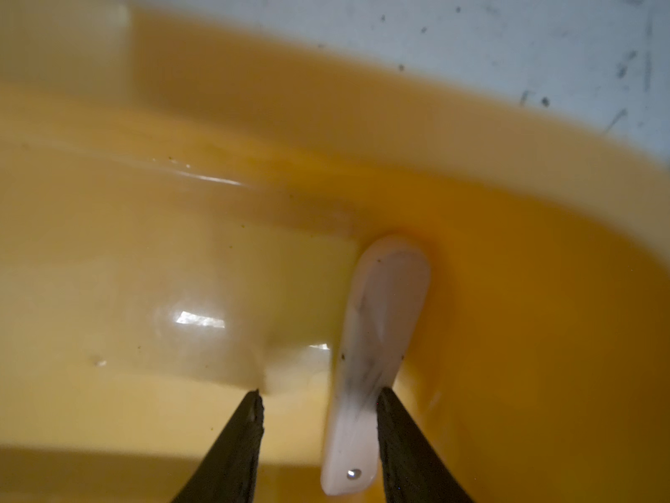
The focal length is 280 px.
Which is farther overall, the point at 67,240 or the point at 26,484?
the point at 26,484

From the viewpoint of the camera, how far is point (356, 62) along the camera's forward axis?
0.252 feet

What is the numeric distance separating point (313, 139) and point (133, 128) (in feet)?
0.162

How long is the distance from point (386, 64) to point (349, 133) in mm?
19

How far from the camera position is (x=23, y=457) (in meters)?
0.098

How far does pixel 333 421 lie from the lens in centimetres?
10.3

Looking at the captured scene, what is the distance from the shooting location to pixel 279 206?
84 millimetres

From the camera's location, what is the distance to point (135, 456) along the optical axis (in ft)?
0.342

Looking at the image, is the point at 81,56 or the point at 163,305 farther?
the point at 163,305

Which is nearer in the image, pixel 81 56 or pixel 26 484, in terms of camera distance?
pixel 81 56

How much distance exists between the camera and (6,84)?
2.58 inches

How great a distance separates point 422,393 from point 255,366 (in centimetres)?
6.3

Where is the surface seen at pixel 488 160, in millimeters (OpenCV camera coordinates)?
(47, -26, 91)

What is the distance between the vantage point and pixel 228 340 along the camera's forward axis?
0.094 m

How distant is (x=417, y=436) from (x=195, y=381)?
0.075m

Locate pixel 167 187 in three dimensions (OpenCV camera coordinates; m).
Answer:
(-0.048, -0.017, 0.077)

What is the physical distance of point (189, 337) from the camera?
9.2cm
